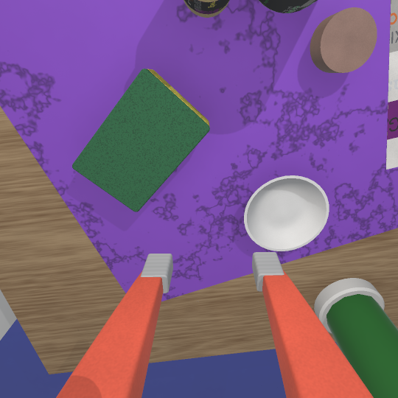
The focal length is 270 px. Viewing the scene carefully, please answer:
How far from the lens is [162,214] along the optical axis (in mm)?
317

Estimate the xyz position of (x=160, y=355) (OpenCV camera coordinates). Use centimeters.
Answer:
(-5.8, 24.0, 42.0)

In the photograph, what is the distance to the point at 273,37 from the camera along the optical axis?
0.789ft

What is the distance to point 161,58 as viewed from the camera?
25.0cm

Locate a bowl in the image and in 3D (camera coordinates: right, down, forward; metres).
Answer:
[286, 213], at (0.102, 0.017, 0.310)

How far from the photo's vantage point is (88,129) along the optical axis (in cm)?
27.9

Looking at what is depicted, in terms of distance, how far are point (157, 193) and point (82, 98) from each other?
0.384 feet

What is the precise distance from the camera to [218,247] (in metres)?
0.335

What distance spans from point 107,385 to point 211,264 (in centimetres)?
28.3

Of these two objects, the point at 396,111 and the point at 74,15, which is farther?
the point at 396,111

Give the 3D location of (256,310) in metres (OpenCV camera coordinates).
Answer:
(0.082, 0.159, 0.381)

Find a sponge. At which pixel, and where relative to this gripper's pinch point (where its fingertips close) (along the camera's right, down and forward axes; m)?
(141, 141), offset (-0.057, -0.080, 0.120)

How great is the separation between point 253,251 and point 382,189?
0.549 feet

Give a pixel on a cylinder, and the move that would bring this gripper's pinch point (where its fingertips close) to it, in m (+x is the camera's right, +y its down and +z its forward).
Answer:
[343,40], offset (0.115, -0.161, 0.093)

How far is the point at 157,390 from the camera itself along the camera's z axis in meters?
1.979

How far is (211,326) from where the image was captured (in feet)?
1.292

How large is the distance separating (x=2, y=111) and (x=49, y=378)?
88.82 inches

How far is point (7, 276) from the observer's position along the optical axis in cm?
35.8

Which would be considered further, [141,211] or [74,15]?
[141,211]
